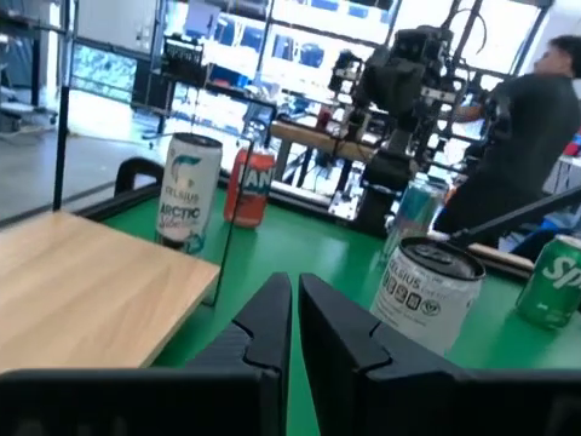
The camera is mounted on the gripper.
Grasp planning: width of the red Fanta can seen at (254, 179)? Approximately 6.3 cm.
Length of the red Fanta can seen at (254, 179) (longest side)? Approximately 13.4 cm.
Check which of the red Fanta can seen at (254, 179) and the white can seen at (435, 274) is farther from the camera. The red Fanta can.
